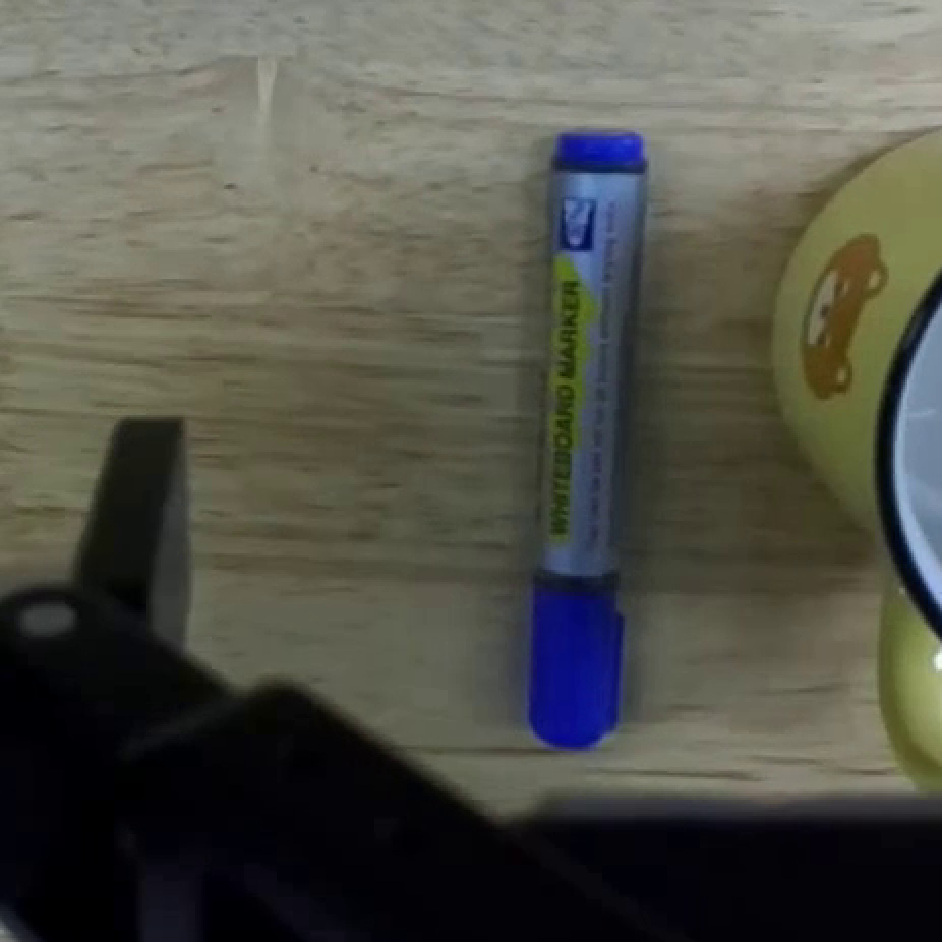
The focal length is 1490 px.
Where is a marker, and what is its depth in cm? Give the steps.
Location: (576, 627)
Edges: (571, 748), (600, 130)
Apparent size = √((600 - 571)² + (748 - 130)²) = 619 px
Actual size ≈ 12.8 cm
Distance = focal length × actual size / apparent size = 1490 × 12.8 / 619 = 30.8 cm
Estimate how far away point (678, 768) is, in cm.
32.8
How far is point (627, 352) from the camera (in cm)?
29.6
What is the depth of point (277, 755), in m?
0.092
